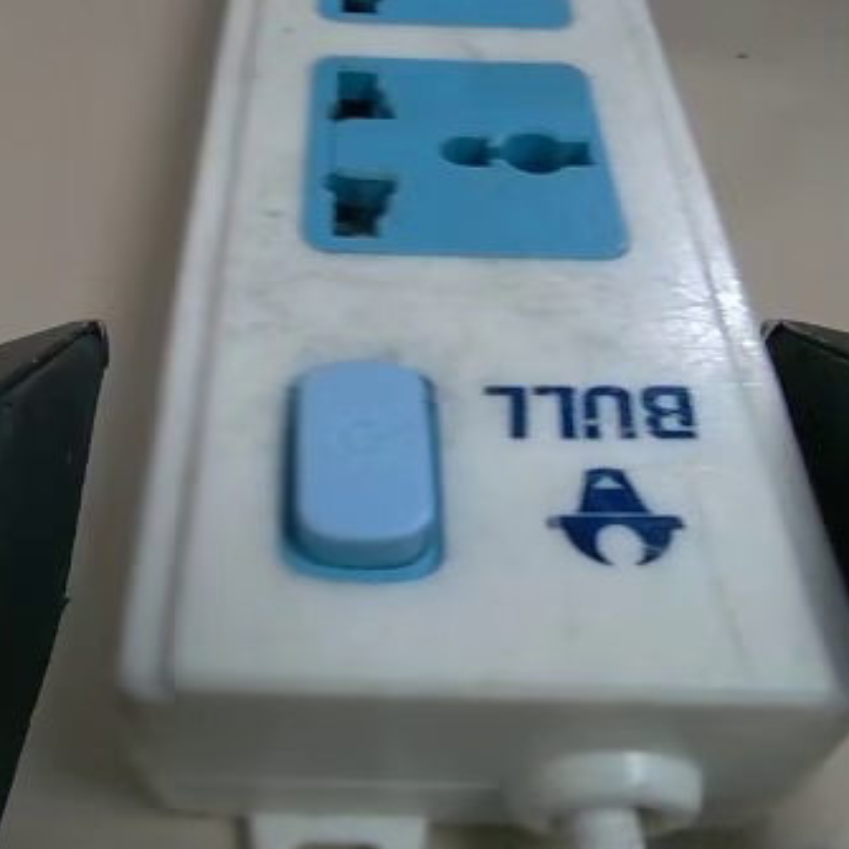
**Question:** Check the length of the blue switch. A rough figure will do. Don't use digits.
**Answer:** eighteen millimetres

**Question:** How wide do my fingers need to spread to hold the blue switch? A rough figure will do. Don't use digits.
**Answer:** twelve millimetres

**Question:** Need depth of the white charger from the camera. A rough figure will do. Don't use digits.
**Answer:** seventy-eight millimetres

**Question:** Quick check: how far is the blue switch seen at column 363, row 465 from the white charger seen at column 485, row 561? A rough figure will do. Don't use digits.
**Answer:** twelve millimetres

